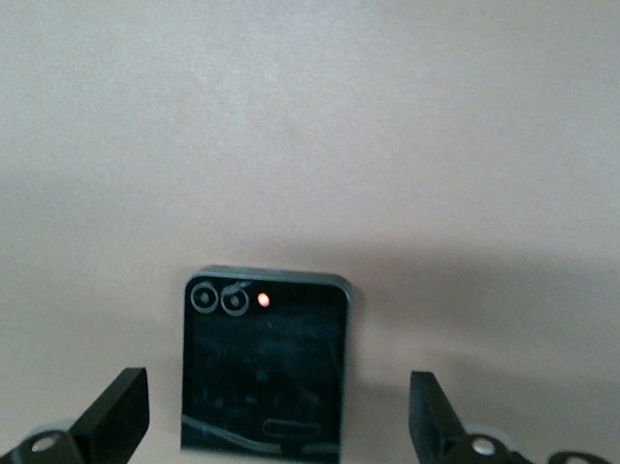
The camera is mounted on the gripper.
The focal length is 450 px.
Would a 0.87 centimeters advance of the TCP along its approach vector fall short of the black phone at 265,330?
yes
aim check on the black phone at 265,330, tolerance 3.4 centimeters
yes
